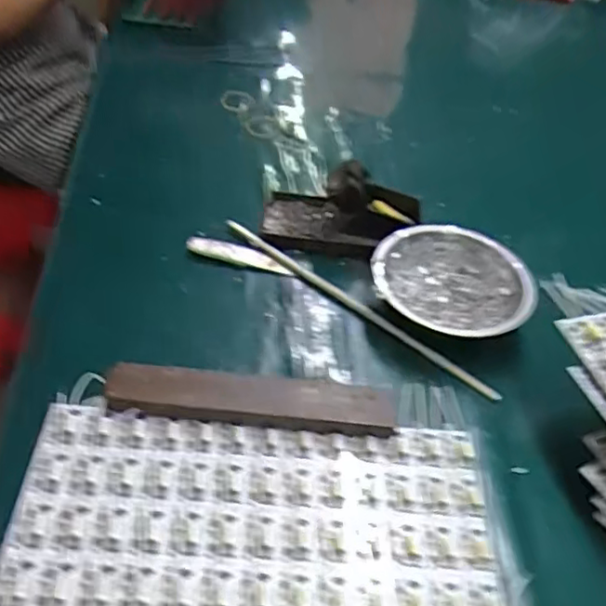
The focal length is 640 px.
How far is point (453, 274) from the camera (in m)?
0.51
